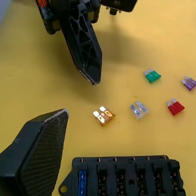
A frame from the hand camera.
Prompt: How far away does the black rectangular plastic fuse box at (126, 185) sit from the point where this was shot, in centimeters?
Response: 15.4 cm

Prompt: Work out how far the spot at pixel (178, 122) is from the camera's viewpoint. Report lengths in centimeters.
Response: 22.7 cm

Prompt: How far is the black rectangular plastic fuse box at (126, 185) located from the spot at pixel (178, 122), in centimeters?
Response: 11.2 cm

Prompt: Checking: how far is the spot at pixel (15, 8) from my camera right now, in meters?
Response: 0.279 m

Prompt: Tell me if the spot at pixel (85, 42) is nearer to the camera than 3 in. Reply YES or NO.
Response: NO

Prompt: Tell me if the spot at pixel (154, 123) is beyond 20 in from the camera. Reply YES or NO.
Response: NO

